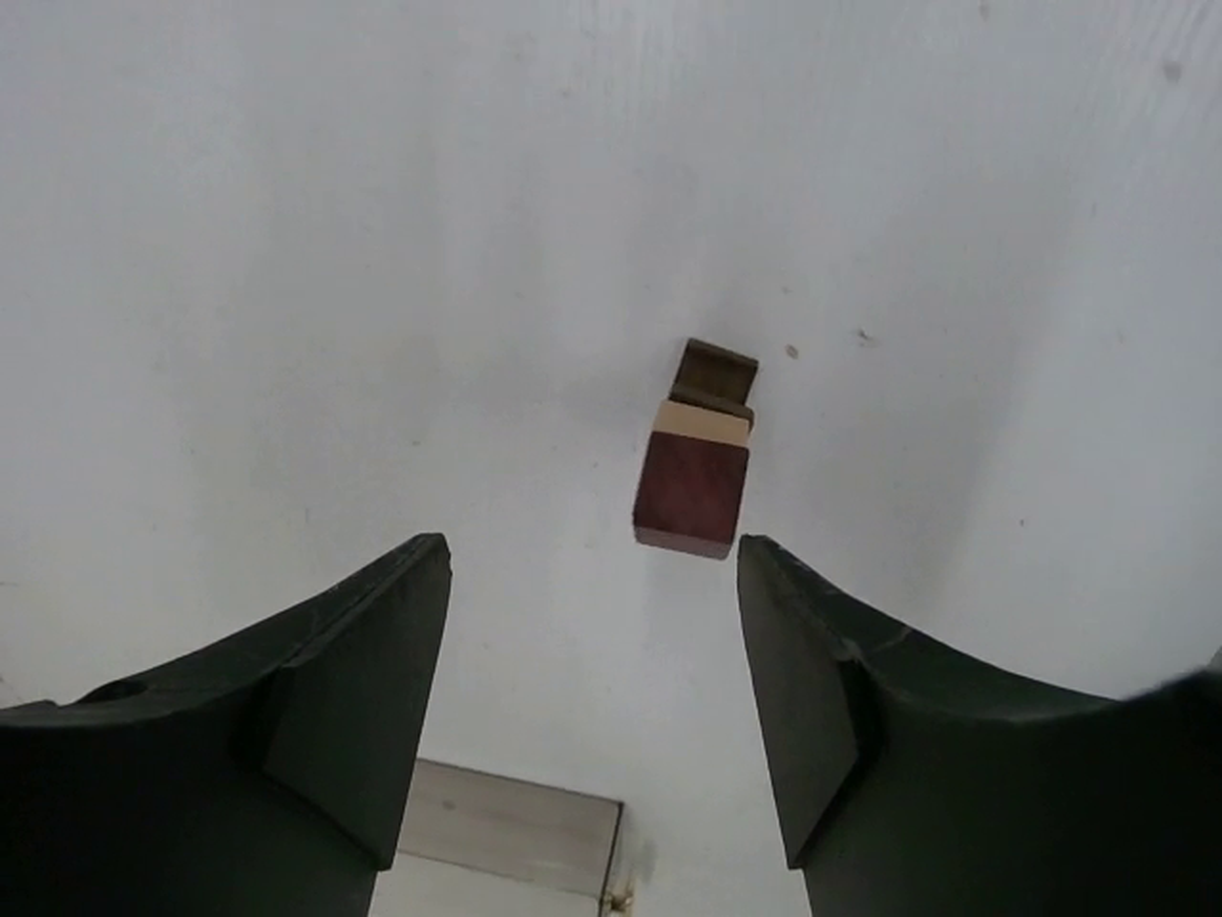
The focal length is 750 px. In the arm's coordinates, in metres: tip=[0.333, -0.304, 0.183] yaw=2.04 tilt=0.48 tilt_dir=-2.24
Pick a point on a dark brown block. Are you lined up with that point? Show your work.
Dark brown block: pixel (690, 495)
Going straight down, the gripper lands at: (690, 327)
Gap right in the image ~ 0.013 m
Gap up in the image ~ -0.023 m
Image right, in the arm's axes = (cos(yaw), sin(yaw)) = (cos(2.04), sin(2.04)) = (-0.452, 0.892)
Image up, in the arm's axes = (-sin(yaw), cos(yaw)) = (-0.892, -0.452)
Move = gap right * image right + gap up * image up = 0.013 * (-0.452, 0.892) + (-0.023) * (-0.892, -0.452) = (0.015, 0.022) m
New position = tip + move = (0.333, -0.304) + (0.015, 0.022) = (0.348, -0.282) m
Distance to move = sqrt(0.015**2 + 0.022**2) = 0.027 m
Lined up (within 0.02 m)? 0.027 >= 0.02, so no
